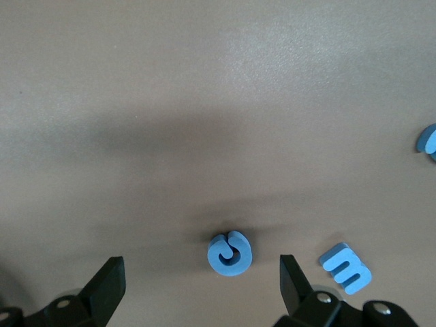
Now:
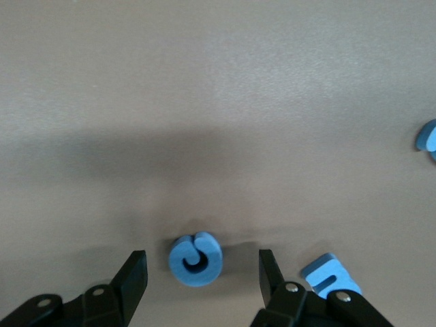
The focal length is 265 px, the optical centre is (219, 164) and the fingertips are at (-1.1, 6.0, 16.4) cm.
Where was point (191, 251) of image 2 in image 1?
[226, 248]
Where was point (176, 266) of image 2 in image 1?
[213, 260]
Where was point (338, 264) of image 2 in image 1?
[350, 252]
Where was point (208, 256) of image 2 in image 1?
[240, 250]
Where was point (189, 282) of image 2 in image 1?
[225, 272]
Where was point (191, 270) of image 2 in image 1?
[226, 263]
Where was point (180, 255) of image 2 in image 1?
[217, 252]
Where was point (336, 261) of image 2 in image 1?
[349, 250]
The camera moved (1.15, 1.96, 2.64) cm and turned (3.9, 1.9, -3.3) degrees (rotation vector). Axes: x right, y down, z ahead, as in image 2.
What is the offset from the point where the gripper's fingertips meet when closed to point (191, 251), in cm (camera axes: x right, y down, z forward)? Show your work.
In image 1: (226, 248)
Lens distortion: small
Without the rotation = (226, 248) rotated by (-3.9, -1.9, 3.3) degrees = (212, 268)
Shift in x = 212 - 191 = 21 px
Pixels from centre = 212 - 219 = -7 px
Depth = (focal length × move right - pixels from centre × move ahead) / shift = (265 × 1.15 - (-7) × 2.64) / 21 = (304.75 - (-18.48)) / 21 = 323.23 / 21 = 15.4 cm
Right of the camera = (x - centre x) × depth / focal length = (191 - 219) × 15.4 / 265 = -1.6 cm
Down from the camera = (y - centre y) × depth / focal length = (251 - 164) × 15.4 / 265 = 5.1 cm
Offset = (right, down, depth) - fingertips = (-1.6, 5.1, 15.4) - (-1.1, 6.0, 16.4) = (-0.5, -0.9, -1.0) cm
Between the fingers? yes
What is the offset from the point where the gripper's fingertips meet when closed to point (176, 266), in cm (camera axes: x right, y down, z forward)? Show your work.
In image 1: (213, 260)
Lens distortion: small
Without the rotation = (213, 260) rotated by (-3.9, -1.9, 3.3) degrees = (198, 280)
Shift in x = 198 - 176 = 22 px
Pixels from centre = 198 - 219 = -21 px
Depth = (focal length × move right - pixels from centre × move ahead) / shift = (265 × 1.15 - (-21) × 2.64) / 22 = (304.75 - (-55.44)) / 22 = 360.19 / 22 = 16.4 cm
Right of the camera = (x - centre x) × depth / focal length = (176 - 219) × 16.4 / 265 = -2.7 cm
Down from the camera = (y - centre y) × depth / focal length = (266 - 164) × 16.4 / 265 = 6.3 cm
Offset = (right, down, depth) - fingertips = (-2.7, 6.3, 16.4) - (-1.1, 6.0, 16.4) = (-1.6, 0.3, 0.0) cm
Between the fingers? yes
